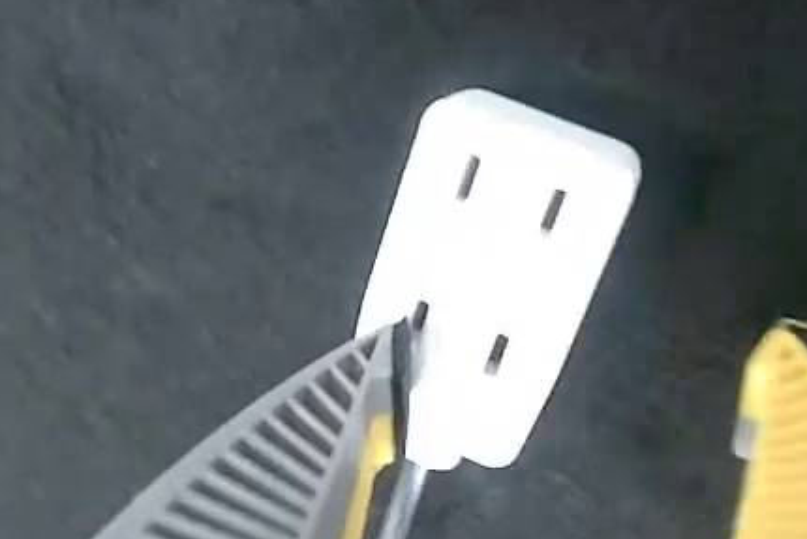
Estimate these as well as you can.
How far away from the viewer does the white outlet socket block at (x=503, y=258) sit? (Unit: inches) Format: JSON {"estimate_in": 4.6}
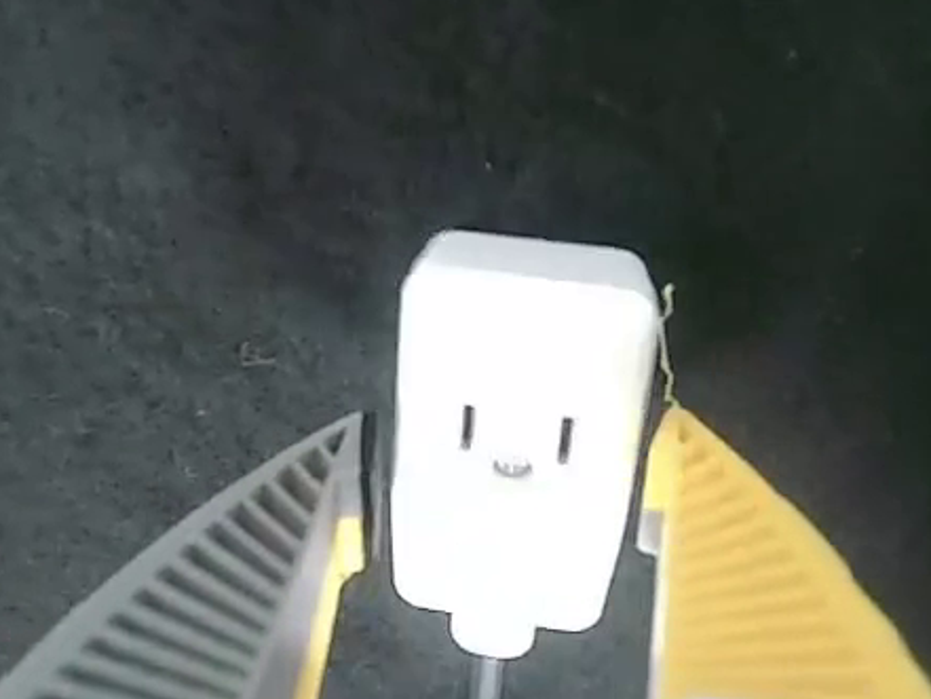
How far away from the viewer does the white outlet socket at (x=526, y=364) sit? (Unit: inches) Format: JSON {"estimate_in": 4.3}
